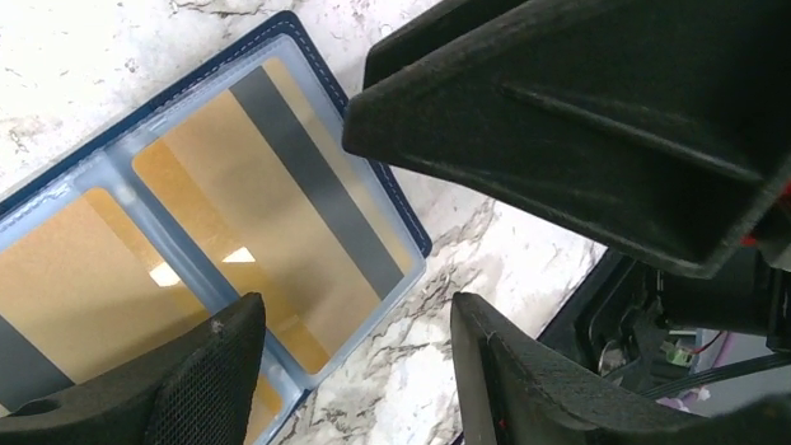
depth of the thin credit card @ (x=211, y=204)
Measure in cm. Roughly is fine. Tell me briefly.
Answer:
The thin credit card @ (x=211, y=204) appears at a camera distance of 15 centimetres.
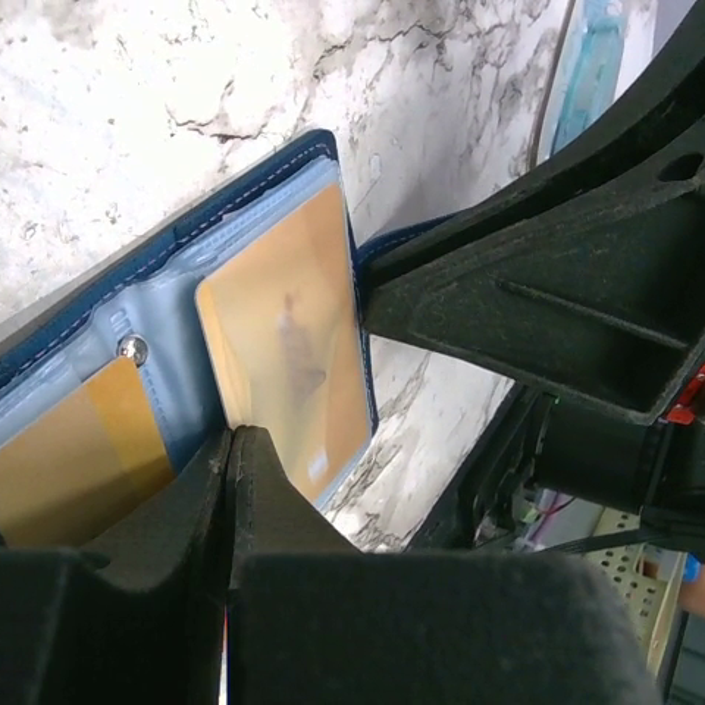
depth of the gold credit card @ (x=275, y=301)
Measure in cm. Roughly is fine. Tell me briefly.
Answer:
The gold credit card @ (x=275, y=301) appears at a camera distance of 15 centimetres.
